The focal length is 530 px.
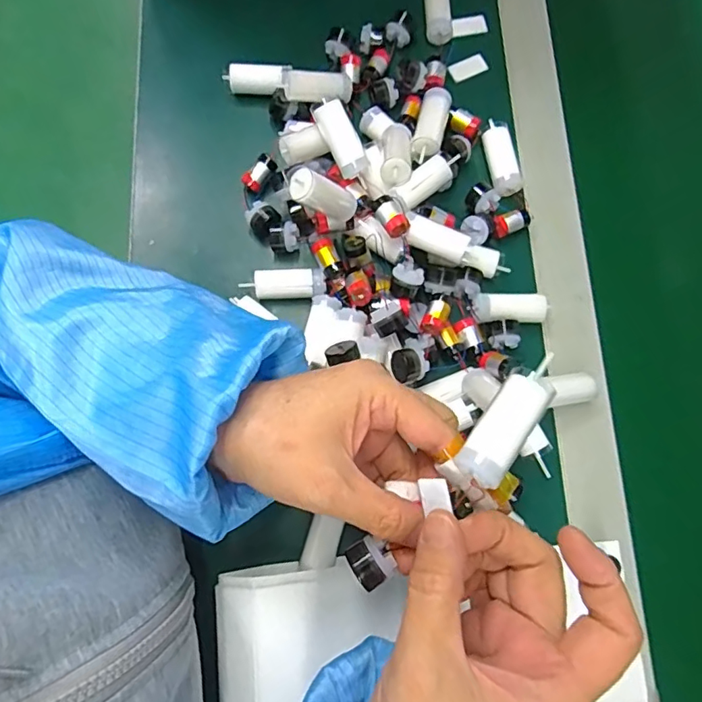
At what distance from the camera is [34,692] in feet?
0.608

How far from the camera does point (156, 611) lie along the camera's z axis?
0.232 metres

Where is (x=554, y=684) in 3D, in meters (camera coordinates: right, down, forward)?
(0.072, 0.118, 0.187)

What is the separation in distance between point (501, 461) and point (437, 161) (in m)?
0.228

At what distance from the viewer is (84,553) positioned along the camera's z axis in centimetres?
23.3

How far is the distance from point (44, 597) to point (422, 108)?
0.370 meters

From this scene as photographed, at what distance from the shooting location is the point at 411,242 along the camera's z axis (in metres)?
0.361

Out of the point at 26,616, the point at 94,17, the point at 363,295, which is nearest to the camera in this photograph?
the point at 26,616

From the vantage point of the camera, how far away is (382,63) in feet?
1.361

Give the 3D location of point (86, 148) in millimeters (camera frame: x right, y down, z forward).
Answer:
(-665, -508, 1327)

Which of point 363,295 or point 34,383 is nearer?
point 34,383

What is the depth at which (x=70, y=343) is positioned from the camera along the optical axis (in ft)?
0.816

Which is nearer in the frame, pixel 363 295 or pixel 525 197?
pixel 363 295

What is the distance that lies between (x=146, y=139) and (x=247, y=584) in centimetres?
32.9

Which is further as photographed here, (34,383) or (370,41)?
(370,41)

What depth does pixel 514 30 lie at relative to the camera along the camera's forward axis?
1.441 feet

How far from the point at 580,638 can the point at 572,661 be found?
1.0 centimetres

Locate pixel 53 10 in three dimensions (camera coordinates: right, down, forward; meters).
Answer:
(-0.720, -0.824, 1.279)

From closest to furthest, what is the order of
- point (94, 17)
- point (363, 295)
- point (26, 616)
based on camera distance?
point (26, 616) → point (363, 295) → point (94, 17)

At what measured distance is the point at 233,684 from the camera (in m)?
0.311

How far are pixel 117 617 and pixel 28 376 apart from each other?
0.370 ft

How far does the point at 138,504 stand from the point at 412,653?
157 millimetres

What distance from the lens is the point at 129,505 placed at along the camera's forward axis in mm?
266
